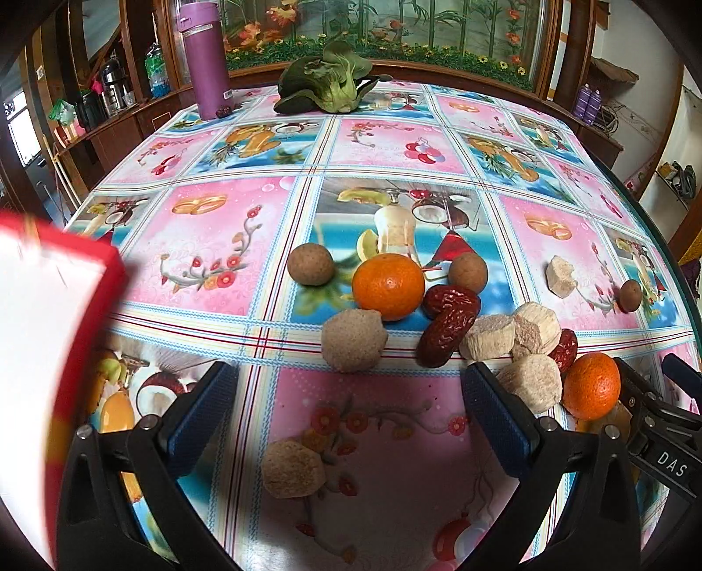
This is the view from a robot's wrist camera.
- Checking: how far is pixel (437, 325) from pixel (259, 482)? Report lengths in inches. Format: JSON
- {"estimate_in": 3.9}
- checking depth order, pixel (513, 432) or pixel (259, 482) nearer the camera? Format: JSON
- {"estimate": "pixel (513, 432)"}
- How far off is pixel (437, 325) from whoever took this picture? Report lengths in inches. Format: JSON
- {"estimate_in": 4.3}
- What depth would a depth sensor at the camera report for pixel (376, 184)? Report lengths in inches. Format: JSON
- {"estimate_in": 7.6}
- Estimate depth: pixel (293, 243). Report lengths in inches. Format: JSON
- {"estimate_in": 6.3}
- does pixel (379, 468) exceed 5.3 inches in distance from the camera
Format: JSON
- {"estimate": false}
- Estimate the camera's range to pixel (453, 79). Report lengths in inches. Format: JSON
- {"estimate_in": 32.8}
